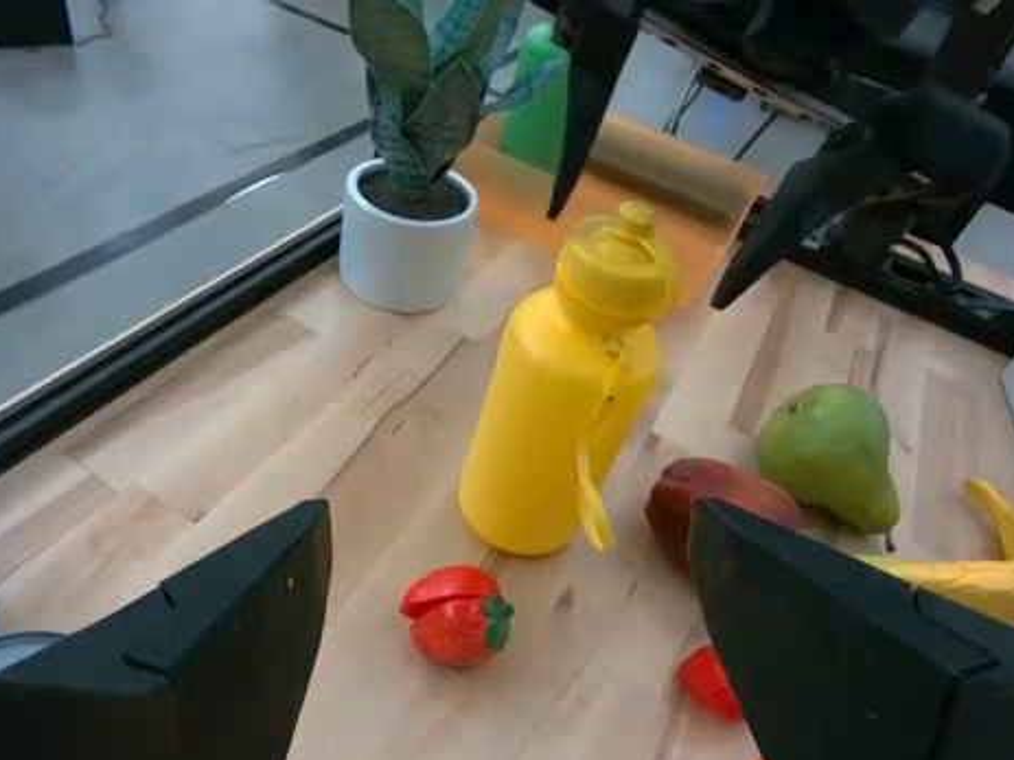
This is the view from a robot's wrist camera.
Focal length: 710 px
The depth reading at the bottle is 36.9 cm.
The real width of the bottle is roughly 7.1 cm.
